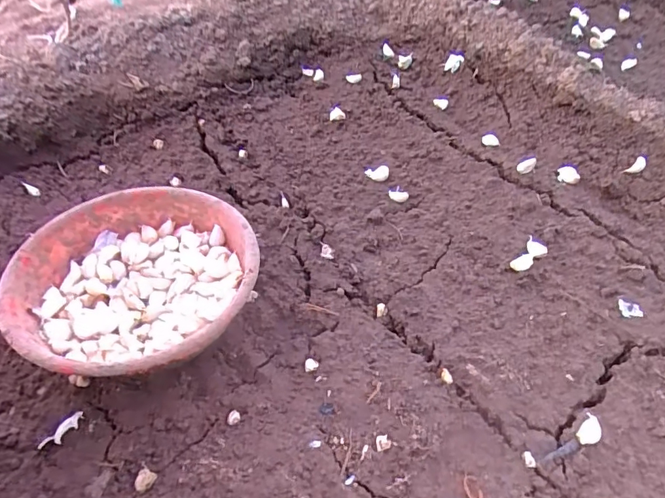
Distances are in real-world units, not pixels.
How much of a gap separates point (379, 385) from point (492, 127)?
1.864 ft

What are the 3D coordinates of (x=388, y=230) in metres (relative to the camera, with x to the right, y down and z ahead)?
(0.089, -0.029, 0.717)

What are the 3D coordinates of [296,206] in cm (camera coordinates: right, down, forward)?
(-5.8, -7.1, 77.5)

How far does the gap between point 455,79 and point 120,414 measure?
84.7 centimetres

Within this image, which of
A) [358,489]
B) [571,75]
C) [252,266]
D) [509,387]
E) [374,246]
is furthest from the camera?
[571,75]

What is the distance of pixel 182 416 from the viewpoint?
554 mm

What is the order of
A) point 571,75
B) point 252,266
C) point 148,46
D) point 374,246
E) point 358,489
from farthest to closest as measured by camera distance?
point 148,46, point 571,75, point 374,246, point 252,266, point 358,489

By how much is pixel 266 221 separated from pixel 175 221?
0.440ft

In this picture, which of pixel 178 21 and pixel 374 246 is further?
pixel 178 21

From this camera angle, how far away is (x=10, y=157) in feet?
2.778

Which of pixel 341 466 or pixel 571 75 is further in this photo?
pixel 571 75

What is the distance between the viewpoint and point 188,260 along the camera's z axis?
67.5 centimetres

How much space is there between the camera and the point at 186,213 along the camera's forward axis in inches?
27.85

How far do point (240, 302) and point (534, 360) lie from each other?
0.367 metres

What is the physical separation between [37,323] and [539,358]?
613 millimetres

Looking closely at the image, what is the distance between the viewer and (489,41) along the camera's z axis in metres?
0.951

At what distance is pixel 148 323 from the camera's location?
2.050 feet

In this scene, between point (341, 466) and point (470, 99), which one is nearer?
point (341, 466)

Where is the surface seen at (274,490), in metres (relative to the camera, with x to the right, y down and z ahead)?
(-0.059, 0.253, 0.493)

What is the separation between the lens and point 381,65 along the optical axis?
40.67 inches

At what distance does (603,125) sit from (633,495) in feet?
1.975

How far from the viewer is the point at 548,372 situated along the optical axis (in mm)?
547

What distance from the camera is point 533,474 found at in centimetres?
47.4
